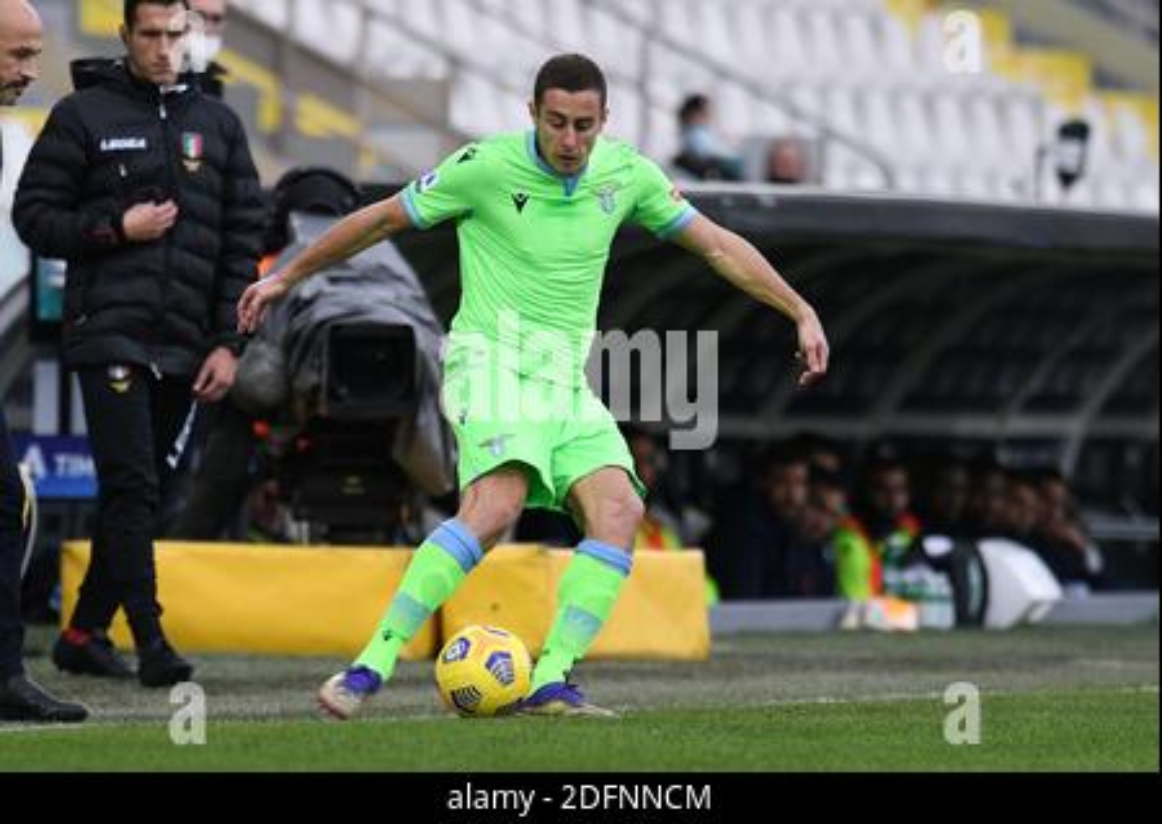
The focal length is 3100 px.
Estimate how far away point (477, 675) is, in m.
8.26
